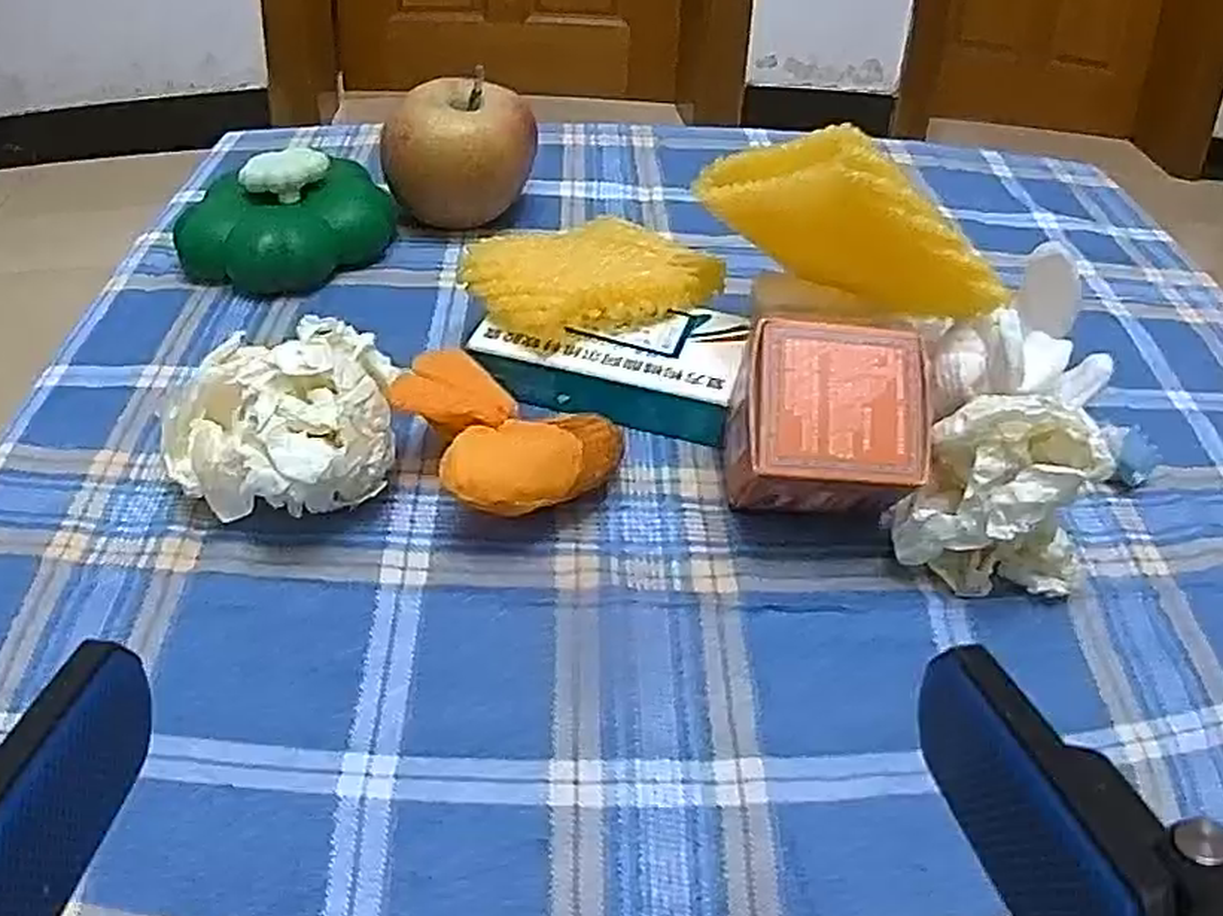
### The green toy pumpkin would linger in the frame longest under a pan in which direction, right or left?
left

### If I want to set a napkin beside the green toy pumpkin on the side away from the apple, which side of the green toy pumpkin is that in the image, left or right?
left

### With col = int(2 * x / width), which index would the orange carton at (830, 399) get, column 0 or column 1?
column 1

